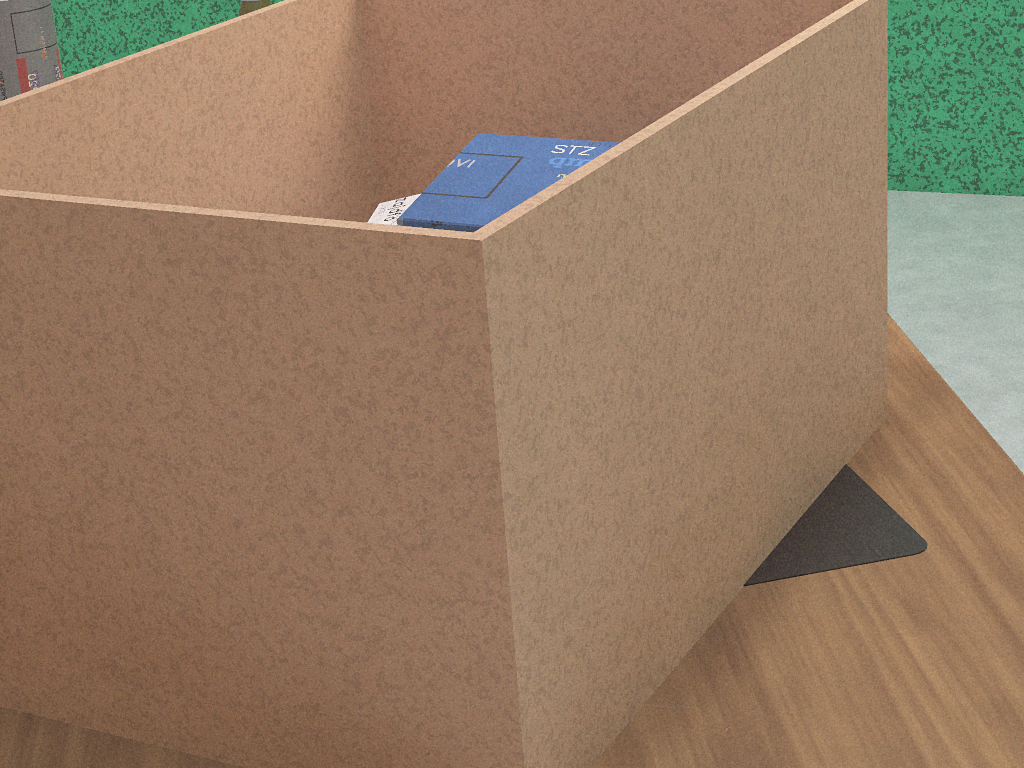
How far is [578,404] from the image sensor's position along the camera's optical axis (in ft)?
2.229

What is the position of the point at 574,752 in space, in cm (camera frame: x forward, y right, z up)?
(71.0, 2.3, -13.4)

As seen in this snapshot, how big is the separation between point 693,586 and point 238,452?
0.691 ft

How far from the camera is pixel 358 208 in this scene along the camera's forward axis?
1.085 metres

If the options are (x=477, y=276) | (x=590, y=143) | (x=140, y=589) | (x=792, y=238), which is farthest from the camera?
(x=590, y=143)

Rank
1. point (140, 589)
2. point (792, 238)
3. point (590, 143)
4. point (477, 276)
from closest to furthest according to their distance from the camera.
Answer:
point (477, 276), point (140, 589), point (792, 238), point (590, 143)

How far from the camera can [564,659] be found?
2.275 ft

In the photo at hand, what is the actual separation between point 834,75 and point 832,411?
0.525 ft

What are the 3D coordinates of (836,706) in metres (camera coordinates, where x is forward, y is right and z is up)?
(0.752, 0.125, -0.124)

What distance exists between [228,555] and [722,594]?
0.228 m

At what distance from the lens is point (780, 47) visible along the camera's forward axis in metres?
0.826

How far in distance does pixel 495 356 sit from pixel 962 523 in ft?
1.140

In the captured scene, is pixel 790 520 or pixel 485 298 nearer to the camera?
pixel 485 298

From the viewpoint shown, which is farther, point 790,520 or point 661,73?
point 661,73

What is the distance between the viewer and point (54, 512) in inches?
29.15

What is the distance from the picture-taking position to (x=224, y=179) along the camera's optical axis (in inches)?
38.29

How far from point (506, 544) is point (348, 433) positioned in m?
0.066

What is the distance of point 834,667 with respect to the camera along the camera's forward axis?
77.9 cm

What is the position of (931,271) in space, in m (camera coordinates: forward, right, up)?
(3.489, 0.748, 0.201)

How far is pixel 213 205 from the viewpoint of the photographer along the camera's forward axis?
0.967m

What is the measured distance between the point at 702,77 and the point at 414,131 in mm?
176

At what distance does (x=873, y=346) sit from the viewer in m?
0.974
